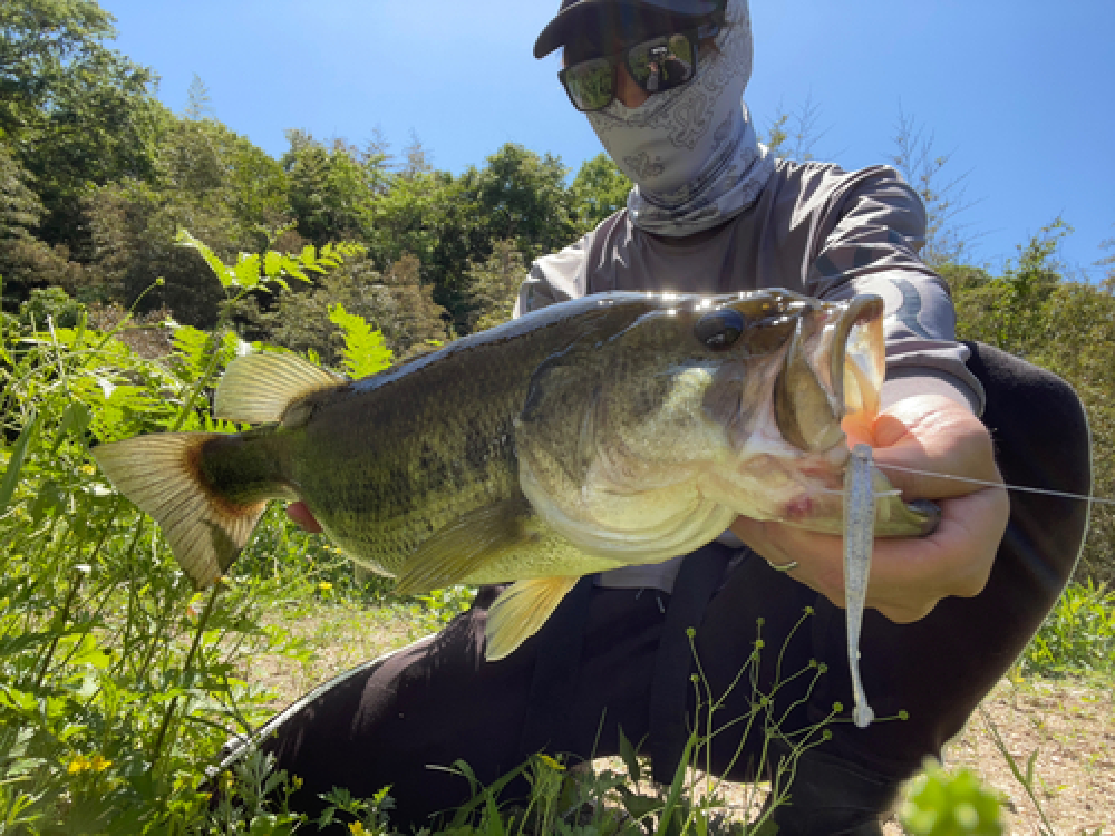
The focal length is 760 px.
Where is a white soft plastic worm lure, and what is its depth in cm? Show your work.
Position in the image: (857, 562)
Endpoints: (857, 444), (857, 725)
Span in pixels = 725 - 444 = 281 px
Actual span ≈ 10.2 cm
Distance = focal length · actual span / span in pixels = 760 · 10.2 / 281 = 27.6 cm
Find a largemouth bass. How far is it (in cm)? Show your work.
Position in the image: (536, 444)
Endpoints: (121, 491), (877, 404)
Span in pixels = √((877 - 121)² + (491 - 404)²) = 761 px
Actual span ≈ 38.4 cm
Distance = focal length · actual span / span in pixels = 760 · 38.4 / 761 = 38.3 cm
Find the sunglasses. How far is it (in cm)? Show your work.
Position in the image: (641, 67)
Endpoints: (565, 90), (719, 30)
Span in pixels = √((719 - 565)² + (90 - 30)²) = 165 px
Actual span ≈ 14.5 cm
Distance = focal length · actual span / span in pixels = 760 · 14.5 / 165 = 66.8 cm
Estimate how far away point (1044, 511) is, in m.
0.460
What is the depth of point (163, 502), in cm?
47.7
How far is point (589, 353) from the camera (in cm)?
37.6
